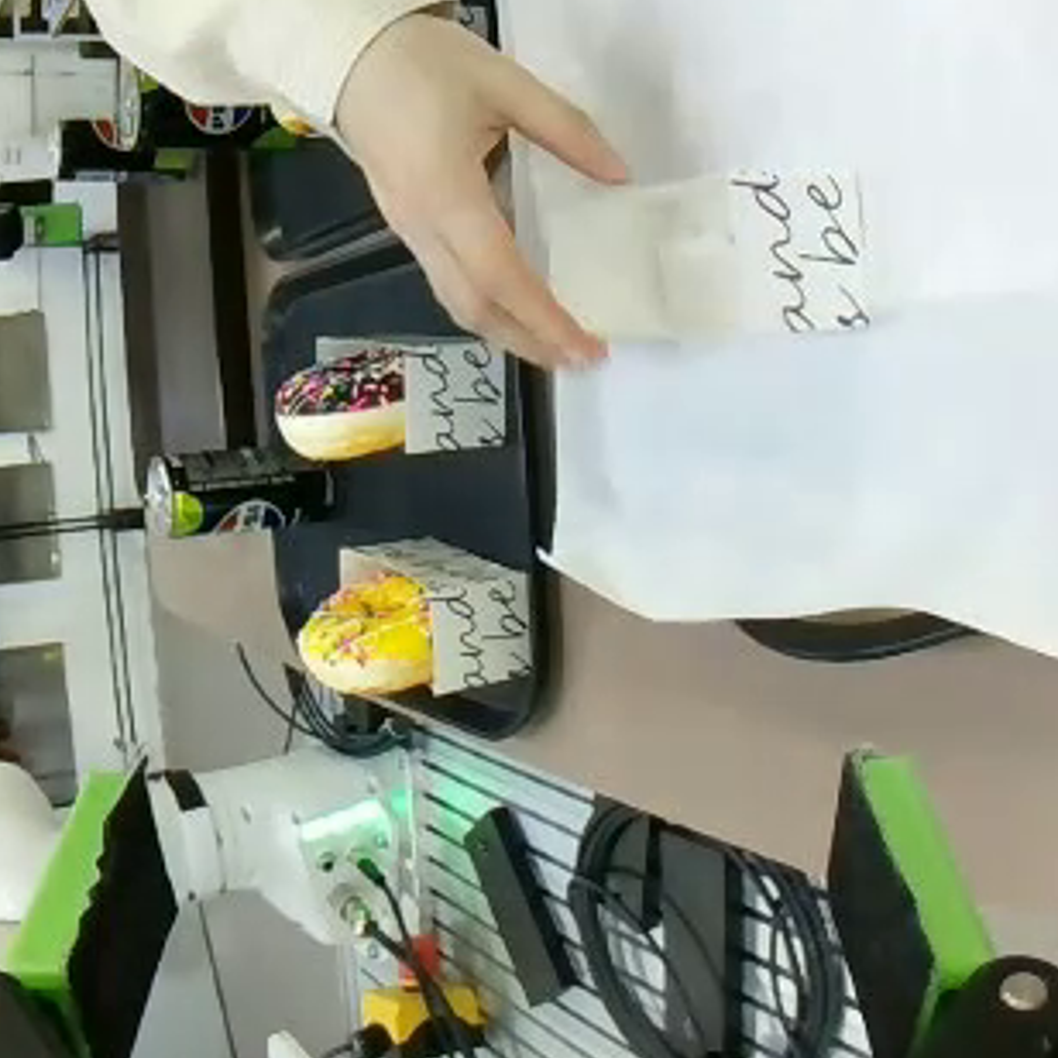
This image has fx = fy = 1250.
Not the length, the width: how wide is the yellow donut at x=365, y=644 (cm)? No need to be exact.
5 centimeters.
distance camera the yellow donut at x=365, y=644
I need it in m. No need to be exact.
0.59 meters.
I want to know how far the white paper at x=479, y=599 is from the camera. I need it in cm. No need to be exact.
57 centimeters.
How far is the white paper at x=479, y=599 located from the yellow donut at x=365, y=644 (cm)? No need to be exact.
6 centimeters.
